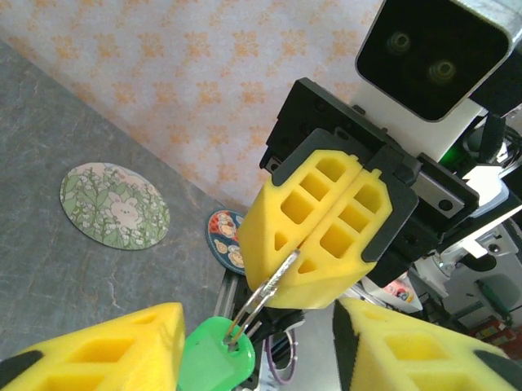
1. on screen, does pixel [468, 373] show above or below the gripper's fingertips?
below
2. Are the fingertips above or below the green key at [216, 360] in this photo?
above
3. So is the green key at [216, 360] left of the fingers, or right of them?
left
